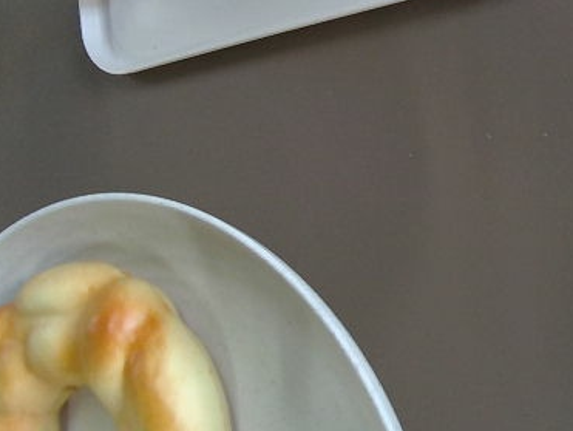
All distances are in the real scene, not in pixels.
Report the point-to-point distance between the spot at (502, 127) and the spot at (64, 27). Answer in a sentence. A straight line from the spot at (502, 127) to the spot at (64, 27) would be 31.6 cm long.
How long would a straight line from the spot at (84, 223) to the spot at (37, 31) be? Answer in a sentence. As the crow flies, the spot at (84, 223) to the spot at (37, 31) is 33.8 cm.
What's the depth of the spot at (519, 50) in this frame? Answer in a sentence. The camera sees the spot at (519, 50) at a depth of 32.9 cm.
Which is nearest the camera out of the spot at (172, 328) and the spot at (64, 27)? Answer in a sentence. Between the spot at (172, 328) and the spot at (64, 27), the lens is nearest to the spot at (172, 328).
